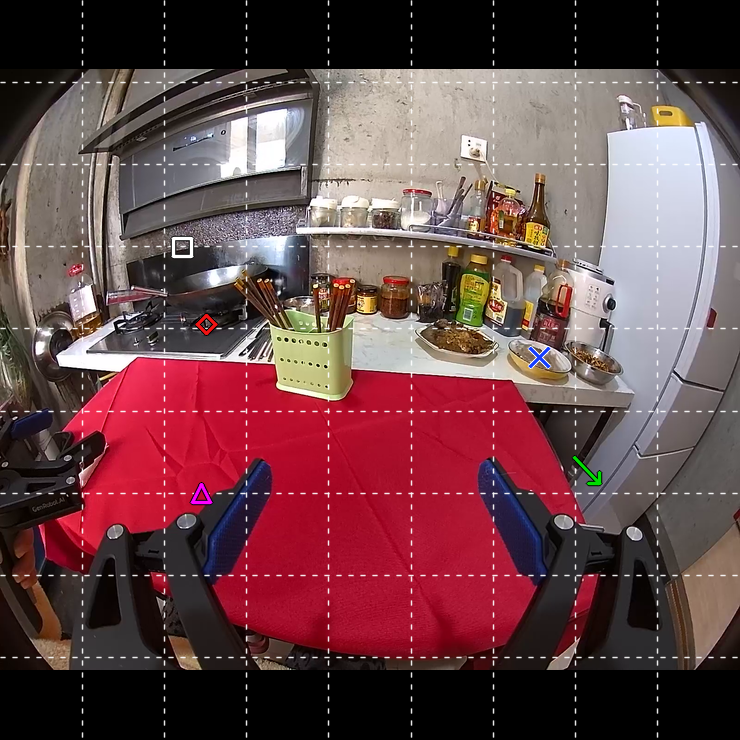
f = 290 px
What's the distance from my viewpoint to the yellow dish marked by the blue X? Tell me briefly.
Roughly 25.5 inches.
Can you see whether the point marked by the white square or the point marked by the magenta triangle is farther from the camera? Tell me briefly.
The point marked by the white square, it's more distant.
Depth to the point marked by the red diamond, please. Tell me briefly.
29.0 inches, roughly.
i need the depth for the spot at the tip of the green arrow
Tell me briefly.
Close to 29.6 inches.
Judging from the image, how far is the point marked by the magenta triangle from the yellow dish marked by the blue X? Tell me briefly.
That's roughly 30.3 inches.
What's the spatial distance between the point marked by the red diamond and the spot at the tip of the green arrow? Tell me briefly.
Close to 56.4 inches.
